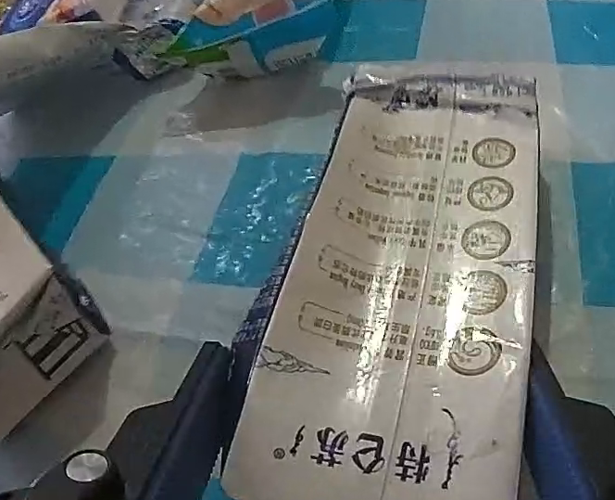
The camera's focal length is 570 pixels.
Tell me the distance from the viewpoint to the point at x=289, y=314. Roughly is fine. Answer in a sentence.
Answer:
The point at x=289, y=314 lies at roughly 12 cm from the camera.
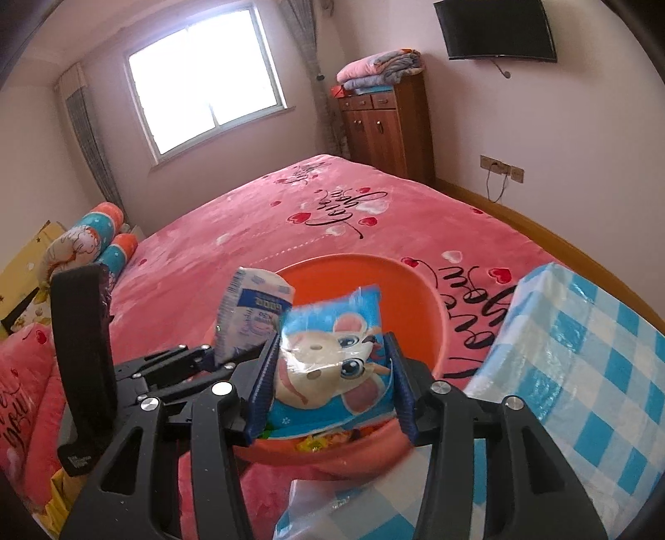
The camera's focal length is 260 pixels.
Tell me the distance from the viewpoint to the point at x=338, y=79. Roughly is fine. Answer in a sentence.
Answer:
The point at x=338, y=79 lies at roughly 169 cm from the camera.
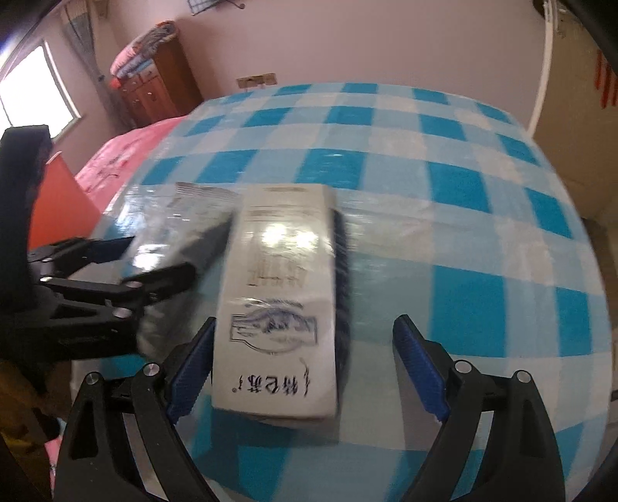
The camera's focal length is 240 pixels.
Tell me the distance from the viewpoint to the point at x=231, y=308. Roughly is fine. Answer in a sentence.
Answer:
The point at x=231, y=308 lies at roughly 10 cm from the camera.
